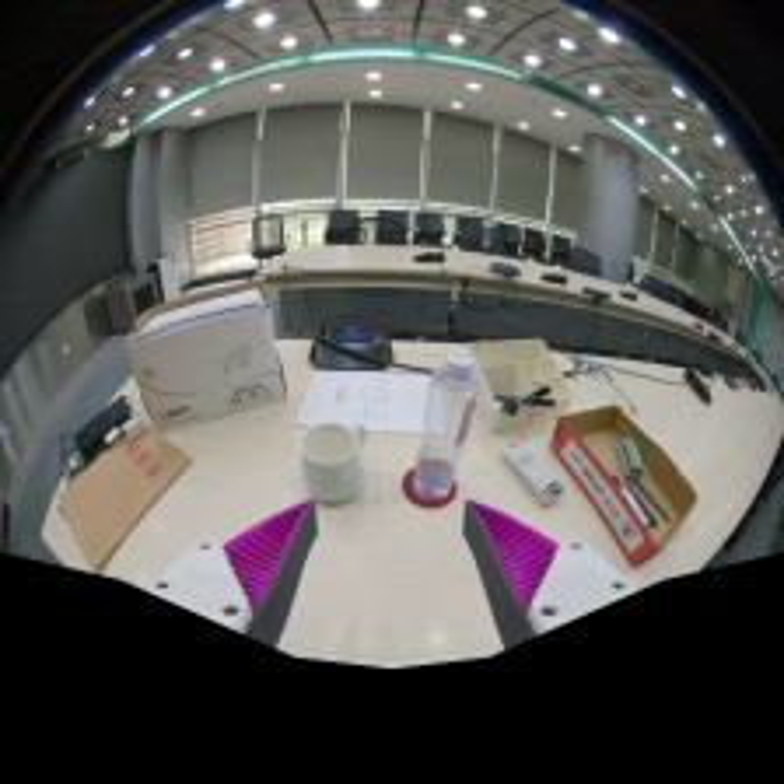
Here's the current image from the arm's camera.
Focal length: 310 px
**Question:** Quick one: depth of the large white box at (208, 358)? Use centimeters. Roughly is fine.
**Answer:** Somewhere near 50 centimeters.

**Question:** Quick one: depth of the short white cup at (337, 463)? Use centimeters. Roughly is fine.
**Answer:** Somewhere near 39 centimeters.

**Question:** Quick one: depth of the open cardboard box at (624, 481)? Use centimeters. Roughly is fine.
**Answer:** Somewhere near 47 centimeters.

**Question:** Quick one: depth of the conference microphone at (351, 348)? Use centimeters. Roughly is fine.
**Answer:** Somewhere near 77 centimeters.

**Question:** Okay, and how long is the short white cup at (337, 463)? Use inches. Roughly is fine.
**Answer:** Probably 5 inches.

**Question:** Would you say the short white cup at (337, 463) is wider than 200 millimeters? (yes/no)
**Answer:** no

